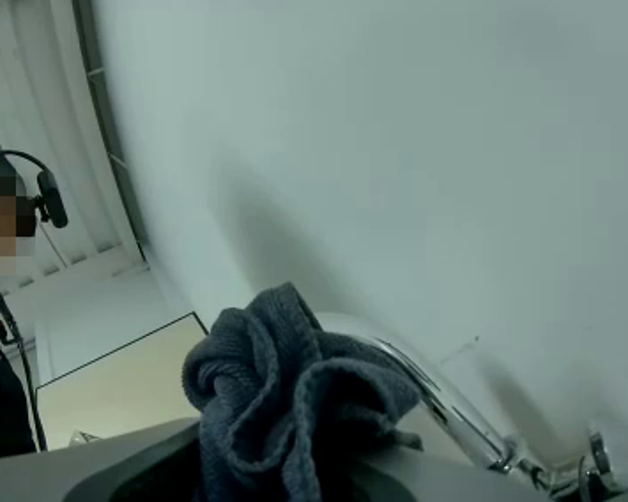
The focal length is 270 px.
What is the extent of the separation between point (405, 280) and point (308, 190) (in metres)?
0.138

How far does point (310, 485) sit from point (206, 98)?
1.588 feet

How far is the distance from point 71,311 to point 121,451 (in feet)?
7.220

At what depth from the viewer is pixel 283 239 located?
0.372 metres

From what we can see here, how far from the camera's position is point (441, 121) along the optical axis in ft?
0.551

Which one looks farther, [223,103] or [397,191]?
[223,103]

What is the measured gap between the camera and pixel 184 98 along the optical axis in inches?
17.43

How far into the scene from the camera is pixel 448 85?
15.5 centimetres

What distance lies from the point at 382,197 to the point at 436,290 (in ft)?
0.287

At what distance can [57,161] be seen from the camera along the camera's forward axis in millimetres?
1200

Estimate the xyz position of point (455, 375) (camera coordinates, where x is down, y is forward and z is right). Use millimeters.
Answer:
(107, 222, 133)

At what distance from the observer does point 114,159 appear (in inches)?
55.91

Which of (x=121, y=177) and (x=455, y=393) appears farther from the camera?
(x=121, y=177)

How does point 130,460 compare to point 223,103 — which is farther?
point 223,103

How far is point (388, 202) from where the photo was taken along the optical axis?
225 millimetres

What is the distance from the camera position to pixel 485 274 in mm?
180

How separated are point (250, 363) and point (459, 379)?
8.66 inches

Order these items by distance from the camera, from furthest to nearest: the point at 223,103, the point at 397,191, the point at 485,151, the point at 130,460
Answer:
1. the point at 223,103
2. the point at 397,191
3. the point at 485,151
4. the point at 130,460

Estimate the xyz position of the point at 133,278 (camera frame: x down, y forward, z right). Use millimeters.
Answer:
(186, 1760, -1393)

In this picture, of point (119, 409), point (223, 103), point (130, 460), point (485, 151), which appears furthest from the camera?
point (119, 409)

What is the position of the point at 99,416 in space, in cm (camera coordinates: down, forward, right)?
(65.0, 70.8, -82.5)

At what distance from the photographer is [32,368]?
115.7 centimetres

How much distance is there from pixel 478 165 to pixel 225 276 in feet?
1.954
